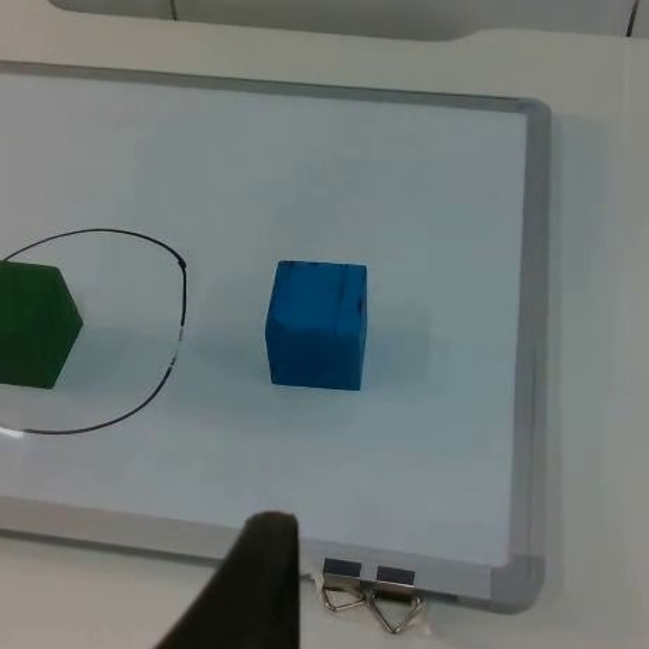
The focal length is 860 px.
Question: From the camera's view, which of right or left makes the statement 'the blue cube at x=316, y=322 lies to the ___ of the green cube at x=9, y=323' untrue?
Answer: left

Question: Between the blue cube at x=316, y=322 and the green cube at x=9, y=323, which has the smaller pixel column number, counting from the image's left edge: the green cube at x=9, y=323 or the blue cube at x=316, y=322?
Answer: the green cube

